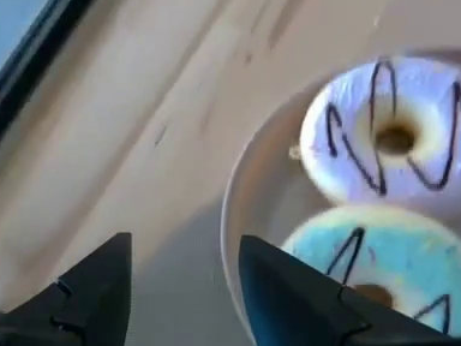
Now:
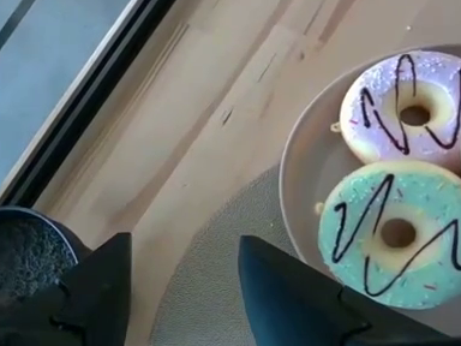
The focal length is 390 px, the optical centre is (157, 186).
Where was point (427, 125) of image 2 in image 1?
[411, 156]
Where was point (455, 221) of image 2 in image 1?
[446, 297]
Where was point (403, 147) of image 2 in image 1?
[379, 186]
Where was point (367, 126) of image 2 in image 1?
[334, 156]
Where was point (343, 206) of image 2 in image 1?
hidden
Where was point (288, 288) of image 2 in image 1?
on the gripper
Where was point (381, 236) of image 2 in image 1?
hidden
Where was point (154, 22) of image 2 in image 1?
[75, 17]
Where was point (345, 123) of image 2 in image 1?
[305, 149]
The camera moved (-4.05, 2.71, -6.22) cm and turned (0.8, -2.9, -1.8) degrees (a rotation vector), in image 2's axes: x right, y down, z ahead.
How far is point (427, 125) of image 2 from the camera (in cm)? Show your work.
In image 1: (411, 156)
Lens distortion: small
With the camera's turn undone = (411, 156) rotated by (-0.8, 2.9, 1.8) degrees = (441, 169)
Parallax in y = 169 - 125 = 44 px
Pixels from centre = 169 - 186 = -17 px
Depth = (focal length * move down - pixels from centre * move ahead) / parallax = (390 * 2.71 - (-17) * (-6.22)) / 44 = (1056.9 - 105.74) / 44 = 951.16 / 44 = 21.6 cm
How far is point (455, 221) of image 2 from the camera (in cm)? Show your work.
In image 1: (446, 297)
Lens distortion: small
With the camera's turn undone = (446, 297) rotated by (-0.8, 2.9, 1.8) degrees = (475, 317)
Parallax in y = 317 - 221 = 96 px
Pixels from centre = 317 - 186 = 131 px
Depth = (focal length * move down - pixels from centre * move ahead) / parallax = (390 * 2.71 - 131 * (-6.22)) / 96 = (1056.9 - (-814.82)) / 96 = 1871.72 / 96 = 19.5 cm
